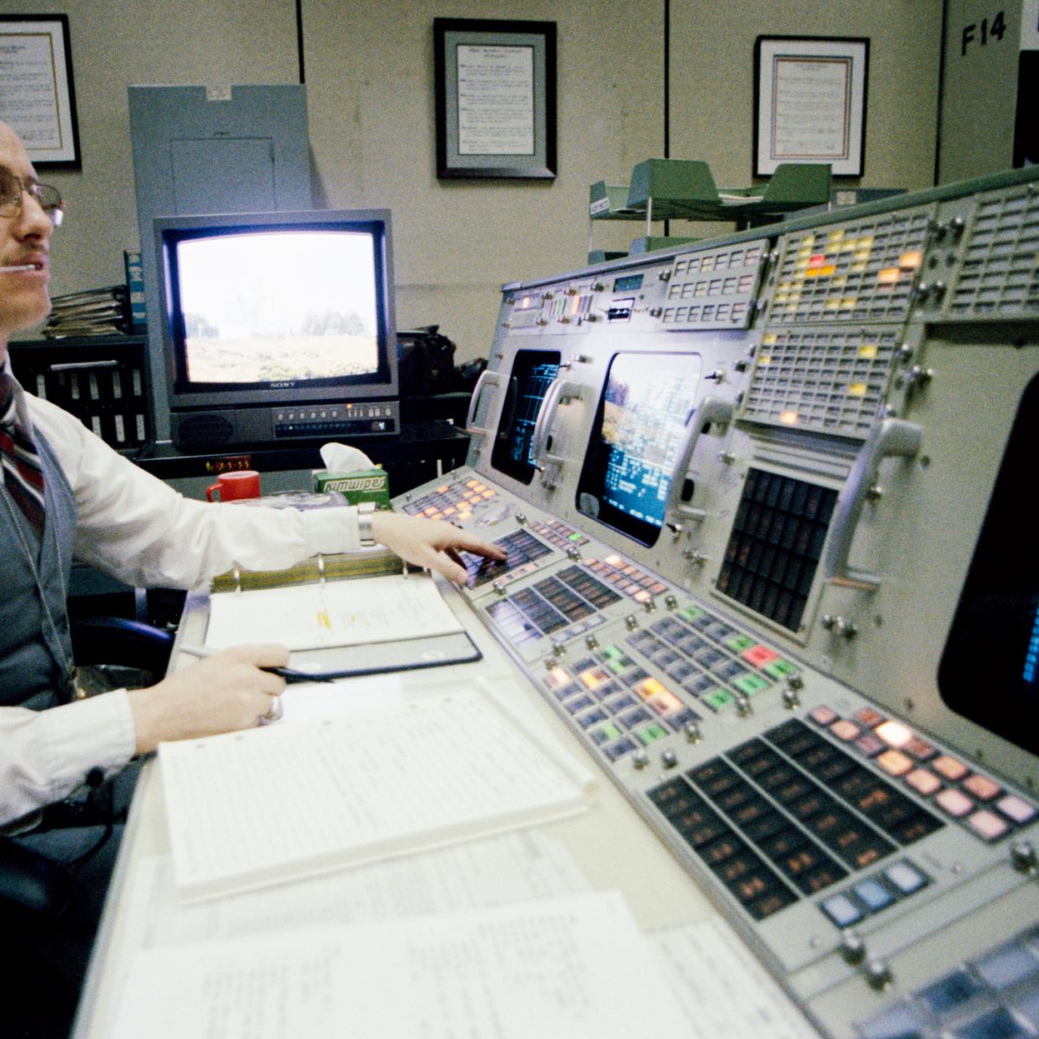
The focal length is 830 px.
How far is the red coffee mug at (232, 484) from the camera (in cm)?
175.6
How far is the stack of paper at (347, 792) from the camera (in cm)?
71.1
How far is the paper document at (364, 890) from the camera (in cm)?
59.9
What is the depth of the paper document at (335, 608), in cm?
119.3
